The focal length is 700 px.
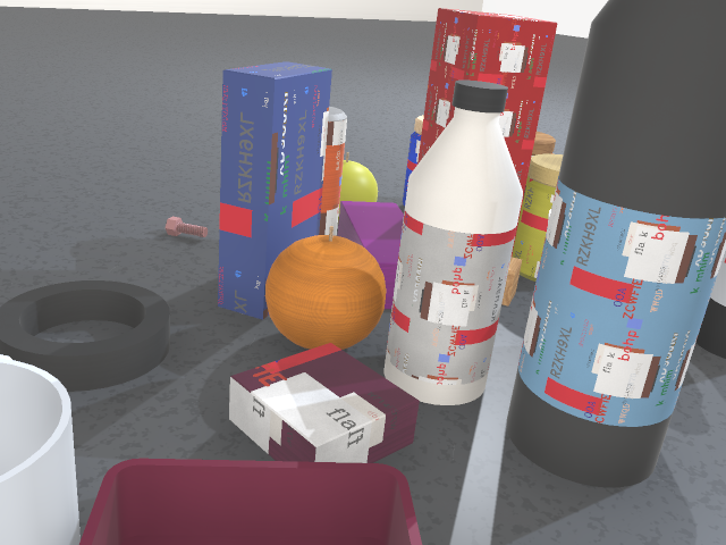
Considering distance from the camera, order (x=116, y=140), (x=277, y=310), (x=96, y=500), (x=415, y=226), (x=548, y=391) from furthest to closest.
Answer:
1. (x=116, y=140)
2. (x=277, y=310)
3. (x=415, y=226)
4. (x=548, y=391)
5. (x=96, y=500)

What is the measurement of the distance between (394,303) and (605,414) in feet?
0.472

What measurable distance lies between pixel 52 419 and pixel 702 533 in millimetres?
315

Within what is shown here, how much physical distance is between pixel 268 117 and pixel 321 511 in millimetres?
261

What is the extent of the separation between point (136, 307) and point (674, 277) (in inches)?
13.34

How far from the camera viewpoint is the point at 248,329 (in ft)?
1.665

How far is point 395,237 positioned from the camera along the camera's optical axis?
0.599 m

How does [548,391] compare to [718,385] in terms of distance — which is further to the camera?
[718,385]

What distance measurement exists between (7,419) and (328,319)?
20.2 cm

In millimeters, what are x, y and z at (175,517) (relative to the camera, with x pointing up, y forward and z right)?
(-109, 313, -83)

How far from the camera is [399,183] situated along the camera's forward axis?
35.92 inches

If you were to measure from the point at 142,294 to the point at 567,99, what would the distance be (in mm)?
1576

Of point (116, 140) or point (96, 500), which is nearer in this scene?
point (96, 500)

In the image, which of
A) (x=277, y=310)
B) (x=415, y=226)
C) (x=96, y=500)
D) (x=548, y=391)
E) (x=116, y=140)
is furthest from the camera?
(x=116, y=140)

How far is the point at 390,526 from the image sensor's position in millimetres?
317

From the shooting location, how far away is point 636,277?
336 mm

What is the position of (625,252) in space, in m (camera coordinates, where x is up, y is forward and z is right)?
(0.009, 0.334, 0.125)

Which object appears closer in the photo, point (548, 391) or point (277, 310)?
point (548, 391)

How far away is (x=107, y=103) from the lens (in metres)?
1.190

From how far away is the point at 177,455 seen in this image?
37.2 centimetres

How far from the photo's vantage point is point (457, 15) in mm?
568

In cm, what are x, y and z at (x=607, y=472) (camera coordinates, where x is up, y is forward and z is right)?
(-10.8, 37.9, 13.2)

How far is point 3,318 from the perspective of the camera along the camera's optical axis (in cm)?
43.9
